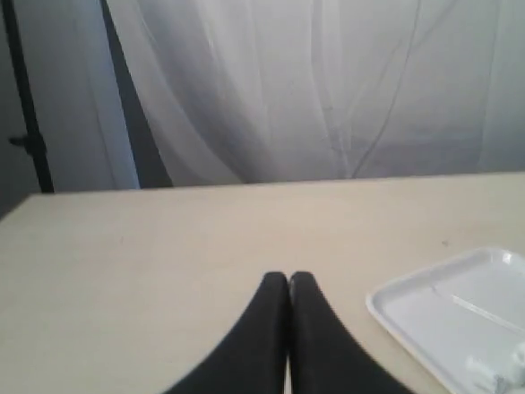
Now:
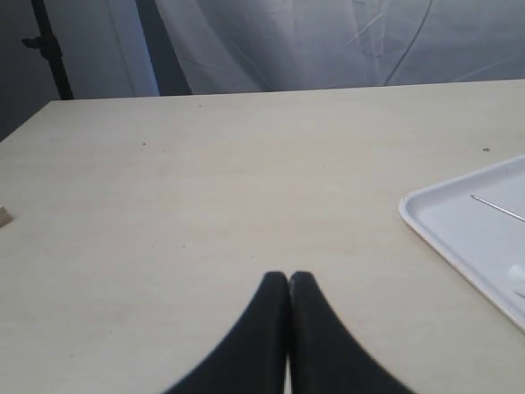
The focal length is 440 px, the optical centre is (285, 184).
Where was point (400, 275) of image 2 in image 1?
hidden
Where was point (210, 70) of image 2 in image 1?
[191, 163]
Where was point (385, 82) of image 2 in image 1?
[353, 174]
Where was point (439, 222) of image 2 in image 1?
[403, 315]
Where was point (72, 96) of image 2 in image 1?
[54, 189]
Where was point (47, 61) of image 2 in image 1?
[32, 156]
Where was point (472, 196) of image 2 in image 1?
[433, 289]
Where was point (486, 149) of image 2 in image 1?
[444, 243]
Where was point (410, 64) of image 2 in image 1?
[376, 159]
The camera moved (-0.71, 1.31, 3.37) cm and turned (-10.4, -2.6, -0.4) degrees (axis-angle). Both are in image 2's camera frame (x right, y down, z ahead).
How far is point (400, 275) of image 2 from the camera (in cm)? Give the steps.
Same point in image 1: hidden, so can't triangulate
Estimated depth ≈ 34.6 cm
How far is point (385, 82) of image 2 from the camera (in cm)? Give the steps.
Same point in image 1: (353, 174)
Lens distortion: small
Without the rotation = (353, 174) rotated by (10.4, 2.6, 0.4) degrees = (376, 93)
Parallax in y = 93 − 82 = 11 px
Pixels from centre = 93 − 184 = -91 px
Depth = (focal length × move down − pixels from centre × move ahead) ÷ parallax = (440 × 1.31 − (-91) × 3.37) ÷ 11 = (576.4 − (-306.67)) ÷ 11 = 883.07 ÷ 11 = 80.3 cm
